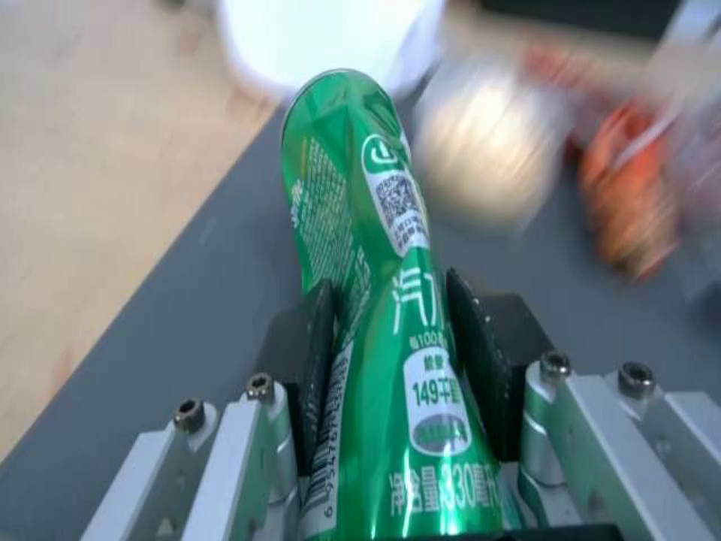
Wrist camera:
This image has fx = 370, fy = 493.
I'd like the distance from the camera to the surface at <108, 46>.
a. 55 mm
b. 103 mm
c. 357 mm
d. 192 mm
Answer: c
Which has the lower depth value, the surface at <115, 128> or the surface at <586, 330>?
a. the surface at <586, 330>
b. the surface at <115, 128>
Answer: a
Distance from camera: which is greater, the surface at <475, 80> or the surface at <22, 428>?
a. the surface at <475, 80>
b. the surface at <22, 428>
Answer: a
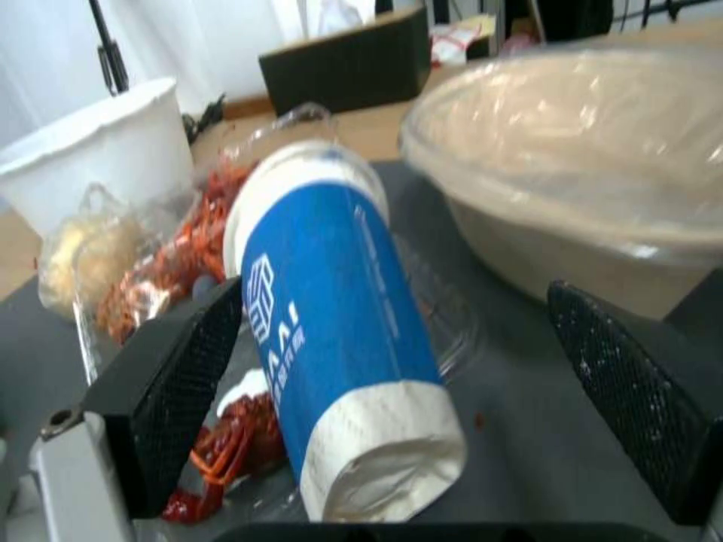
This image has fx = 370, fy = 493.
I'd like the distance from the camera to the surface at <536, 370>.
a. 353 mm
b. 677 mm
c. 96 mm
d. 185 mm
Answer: d
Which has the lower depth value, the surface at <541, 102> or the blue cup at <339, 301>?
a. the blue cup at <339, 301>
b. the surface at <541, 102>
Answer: a
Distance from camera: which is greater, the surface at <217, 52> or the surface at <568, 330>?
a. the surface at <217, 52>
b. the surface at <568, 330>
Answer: a
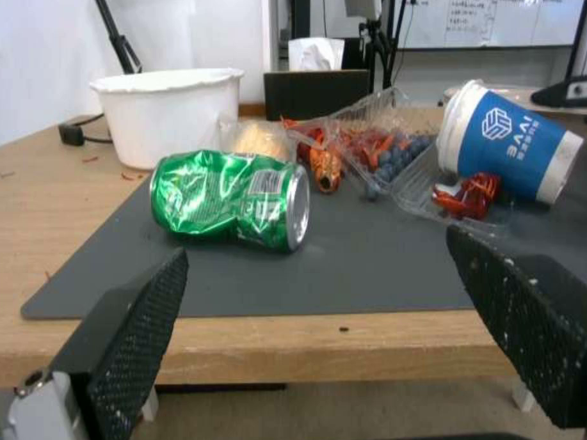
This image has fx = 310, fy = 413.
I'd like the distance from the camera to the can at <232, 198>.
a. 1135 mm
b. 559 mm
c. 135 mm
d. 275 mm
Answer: d
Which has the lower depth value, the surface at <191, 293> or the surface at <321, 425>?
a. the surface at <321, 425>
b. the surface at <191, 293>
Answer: b
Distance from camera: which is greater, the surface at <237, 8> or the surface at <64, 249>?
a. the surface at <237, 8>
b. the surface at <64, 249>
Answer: a
